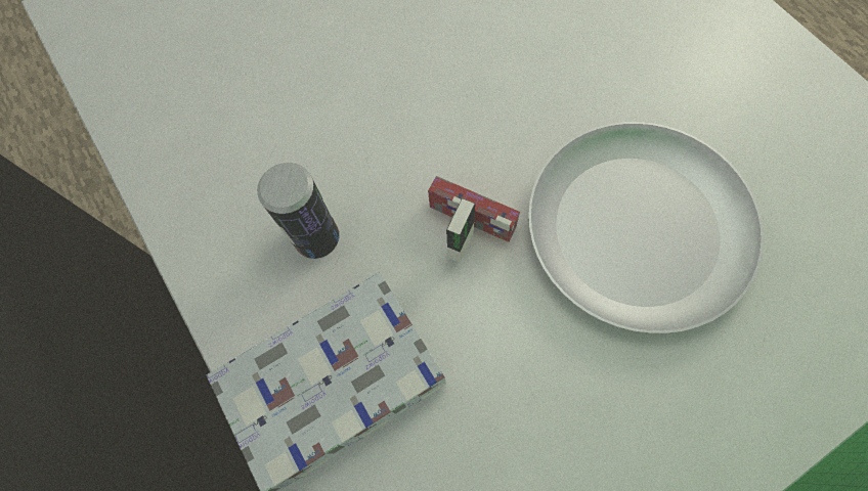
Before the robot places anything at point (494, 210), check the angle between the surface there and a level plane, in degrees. Approx. 0 deg
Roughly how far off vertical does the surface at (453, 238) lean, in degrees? Approx. 1 deg
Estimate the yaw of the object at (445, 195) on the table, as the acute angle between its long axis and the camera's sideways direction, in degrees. Approx. 27 deg
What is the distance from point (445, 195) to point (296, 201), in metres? Approx. 0.168 m
